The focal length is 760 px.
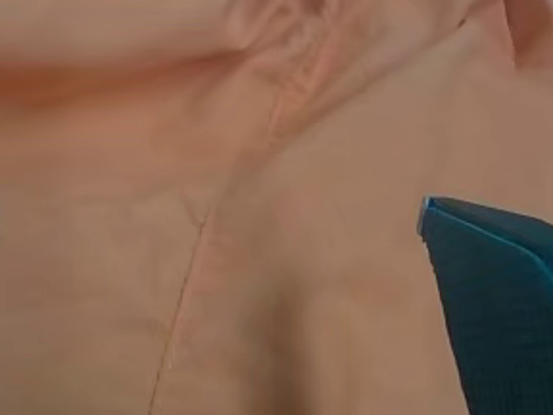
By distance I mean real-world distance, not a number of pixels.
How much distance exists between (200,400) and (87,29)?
8.5 centimetres

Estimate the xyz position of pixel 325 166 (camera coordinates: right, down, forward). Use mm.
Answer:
(10, -9, 168)

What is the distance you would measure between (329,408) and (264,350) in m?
0.015

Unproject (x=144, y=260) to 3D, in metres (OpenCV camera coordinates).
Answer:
(-0.026, 0.010, 0.147)

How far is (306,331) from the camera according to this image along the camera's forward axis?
0.144m

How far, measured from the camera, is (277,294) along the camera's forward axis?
14.7 cm

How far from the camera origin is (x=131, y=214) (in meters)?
0.153

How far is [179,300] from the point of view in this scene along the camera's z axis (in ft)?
0.474

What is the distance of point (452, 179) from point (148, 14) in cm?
7.8

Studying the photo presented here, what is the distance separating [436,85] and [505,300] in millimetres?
110

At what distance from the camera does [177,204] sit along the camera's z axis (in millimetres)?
157

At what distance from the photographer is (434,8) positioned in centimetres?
20.7

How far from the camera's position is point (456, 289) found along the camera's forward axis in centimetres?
10.4

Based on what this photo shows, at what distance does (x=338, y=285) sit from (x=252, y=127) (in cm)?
4.4

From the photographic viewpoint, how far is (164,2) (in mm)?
178

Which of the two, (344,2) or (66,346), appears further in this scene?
(344,2)

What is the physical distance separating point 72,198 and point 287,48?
2.71 inches

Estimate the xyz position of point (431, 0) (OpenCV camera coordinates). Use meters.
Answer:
(0.041, -0.055, 0.209)

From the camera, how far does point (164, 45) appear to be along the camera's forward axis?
17.3cm

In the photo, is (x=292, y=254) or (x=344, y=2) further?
(x=344, y=2)
